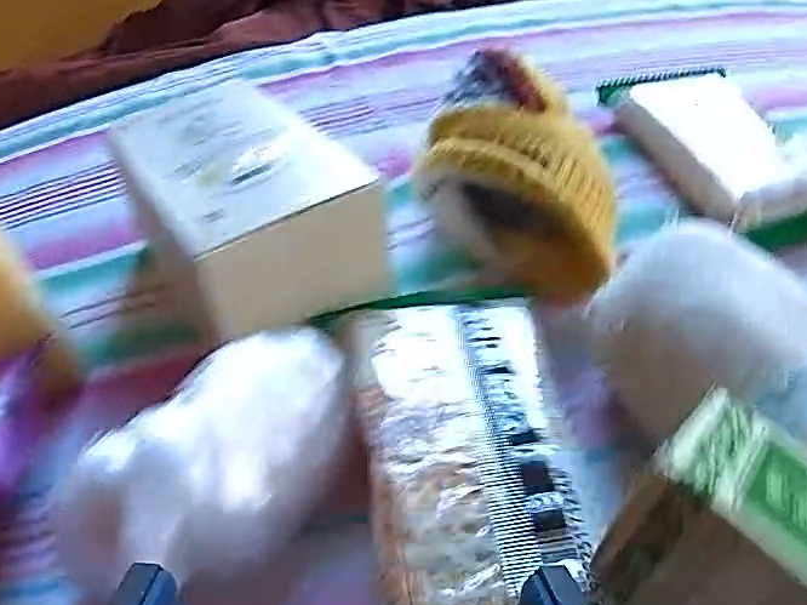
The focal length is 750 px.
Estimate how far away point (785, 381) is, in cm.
12.9
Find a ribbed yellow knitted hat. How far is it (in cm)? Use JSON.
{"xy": [526, 184], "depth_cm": 19.9}
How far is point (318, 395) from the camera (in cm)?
16.0
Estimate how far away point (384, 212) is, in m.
0.187
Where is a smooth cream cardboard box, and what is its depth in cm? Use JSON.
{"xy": [247, 215], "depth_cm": 17.8}
